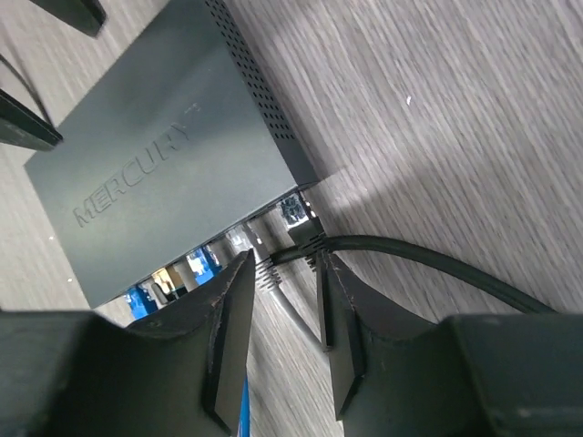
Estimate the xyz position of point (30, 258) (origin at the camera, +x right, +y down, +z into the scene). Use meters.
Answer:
(-0.211, 0.032, 0.284)

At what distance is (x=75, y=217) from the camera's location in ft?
0.671

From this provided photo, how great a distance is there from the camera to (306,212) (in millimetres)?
154

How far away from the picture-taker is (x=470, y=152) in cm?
13.6

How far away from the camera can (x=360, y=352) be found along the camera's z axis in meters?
0.061

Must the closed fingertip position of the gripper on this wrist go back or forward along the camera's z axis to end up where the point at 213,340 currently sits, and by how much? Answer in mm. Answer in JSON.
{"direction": "back", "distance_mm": 77}

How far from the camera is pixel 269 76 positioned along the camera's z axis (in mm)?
166

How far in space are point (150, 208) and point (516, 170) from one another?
16.2 cm

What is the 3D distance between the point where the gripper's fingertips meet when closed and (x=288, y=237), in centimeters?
2.9

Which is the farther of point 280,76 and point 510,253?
point 280,76

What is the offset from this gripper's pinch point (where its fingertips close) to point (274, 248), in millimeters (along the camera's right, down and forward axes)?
(-7, -2, 33)

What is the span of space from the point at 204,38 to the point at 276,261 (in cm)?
10.5

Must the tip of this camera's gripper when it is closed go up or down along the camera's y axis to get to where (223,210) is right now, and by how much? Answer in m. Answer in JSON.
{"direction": "up", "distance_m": 0.021}

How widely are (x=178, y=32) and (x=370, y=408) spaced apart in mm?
158

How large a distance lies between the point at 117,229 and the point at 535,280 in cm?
19.7

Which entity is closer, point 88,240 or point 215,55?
point 215,55

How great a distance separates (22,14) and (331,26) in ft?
0.721

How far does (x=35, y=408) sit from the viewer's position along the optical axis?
0.096ft

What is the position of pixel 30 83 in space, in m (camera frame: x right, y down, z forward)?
(-0.182, -0.093, 0.244)

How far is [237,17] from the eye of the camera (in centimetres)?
16.8

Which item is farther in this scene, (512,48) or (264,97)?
(264,97)

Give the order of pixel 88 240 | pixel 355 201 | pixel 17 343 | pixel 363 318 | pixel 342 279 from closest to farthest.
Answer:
pixel 17 343 < pixel 363 318 < pixel 342 279 < pixel 355 201 < pixel 88 240

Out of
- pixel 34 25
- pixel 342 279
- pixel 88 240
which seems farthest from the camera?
pixel 34 25

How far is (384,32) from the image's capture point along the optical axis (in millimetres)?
142

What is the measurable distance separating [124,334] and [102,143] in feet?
0.566

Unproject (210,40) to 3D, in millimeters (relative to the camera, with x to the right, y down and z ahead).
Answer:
(-34, -74, 147)

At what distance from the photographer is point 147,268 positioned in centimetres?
18.6
